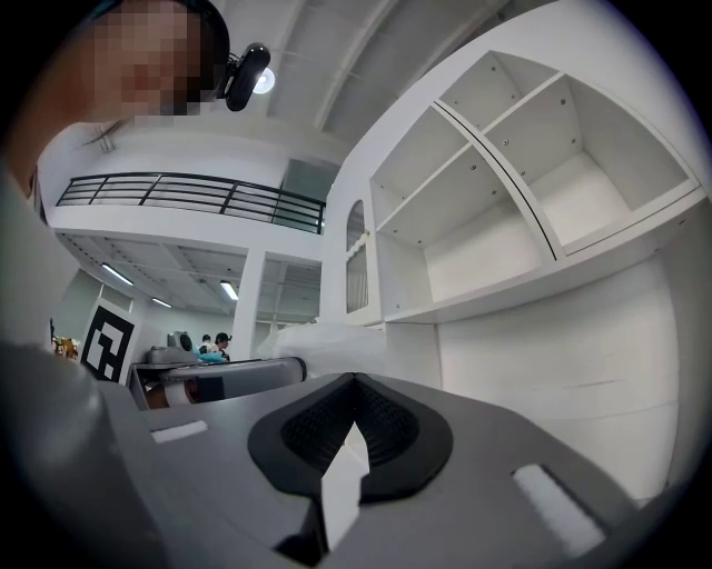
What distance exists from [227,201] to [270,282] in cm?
159.4

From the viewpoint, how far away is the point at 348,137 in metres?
3.245

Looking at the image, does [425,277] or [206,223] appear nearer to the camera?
[425,277]

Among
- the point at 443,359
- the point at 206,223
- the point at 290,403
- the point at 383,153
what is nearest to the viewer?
the point at 290,403

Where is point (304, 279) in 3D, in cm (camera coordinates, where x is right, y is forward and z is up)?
(-97.6, 307.6, 10.7)

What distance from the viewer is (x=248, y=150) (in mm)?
2497

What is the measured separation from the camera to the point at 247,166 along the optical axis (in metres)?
2.428

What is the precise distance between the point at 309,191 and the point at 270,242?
1.839 meters

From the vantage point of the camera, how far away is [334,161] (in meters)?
3.087

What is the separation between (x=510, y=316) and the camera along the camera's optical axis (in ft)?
1.178

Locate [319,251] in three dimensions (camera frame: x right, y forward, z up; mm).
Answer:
(-510, 2299, 469)

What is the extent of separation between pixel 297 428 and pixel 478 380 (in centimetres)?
56.1

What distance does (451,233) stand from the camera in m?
0.572

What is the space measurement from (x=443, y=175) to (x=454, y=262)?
1.009 feet

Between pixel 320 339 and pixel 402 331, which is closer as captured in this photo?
pixel 320 339

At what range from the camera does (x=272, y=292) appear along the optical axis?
137.39 inches

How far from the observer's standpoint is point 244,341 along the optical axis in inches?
60.33

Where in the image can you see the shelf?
[523, 221]
